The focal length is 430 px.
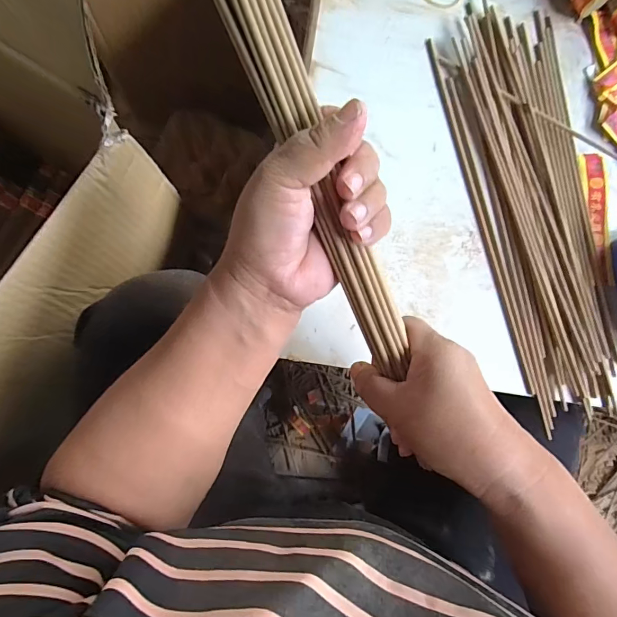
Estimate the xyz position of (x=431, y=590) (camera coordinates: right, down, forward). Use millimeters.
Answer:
(60, 136, 196)

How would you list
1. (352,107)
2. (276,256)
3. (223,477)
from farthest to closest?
1. (223,477)
2. (276,256)
3. (352,107)

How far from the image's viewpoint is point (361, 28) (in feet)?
1.258

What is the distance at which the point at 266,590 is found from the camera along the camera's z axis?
16.8 centimetres

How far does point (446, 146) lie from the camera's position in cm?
37.7

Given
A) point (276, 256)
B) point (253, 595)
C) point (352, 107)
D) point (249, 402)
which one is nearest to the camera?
point (253, 595)

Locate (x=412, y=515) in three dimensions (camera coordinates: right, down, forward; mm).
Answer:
(104, 207, 408)

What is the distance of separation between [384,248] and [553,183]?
164mm

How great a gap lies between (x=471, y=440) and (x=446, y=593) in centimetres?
7.4

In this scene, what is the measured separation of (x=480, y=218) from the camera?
370 mm

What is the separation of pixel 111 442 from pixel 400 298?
0.775 feet

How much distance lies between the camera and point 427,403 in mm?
228

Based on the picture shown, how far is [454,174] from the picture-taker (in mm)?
374

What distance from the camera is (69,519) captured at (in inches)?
8.81

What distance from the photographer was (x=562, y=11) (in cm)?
40.5

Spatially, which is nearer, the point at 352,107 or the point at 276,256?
the point at 352,107

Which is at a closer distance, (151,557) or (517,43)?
(151,557)

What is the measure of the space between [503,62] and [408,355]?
0.301m

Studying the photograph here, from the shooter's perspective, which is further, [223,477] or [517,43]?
[517,43]

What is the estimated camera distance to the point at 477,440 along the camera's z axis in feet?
0.708

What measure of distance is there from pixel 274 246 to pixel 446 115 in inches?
9.84

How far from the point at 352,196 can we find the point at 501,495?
0.172 m

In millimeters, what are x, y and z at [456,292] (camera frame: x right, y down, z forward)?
(125, -12, 360)
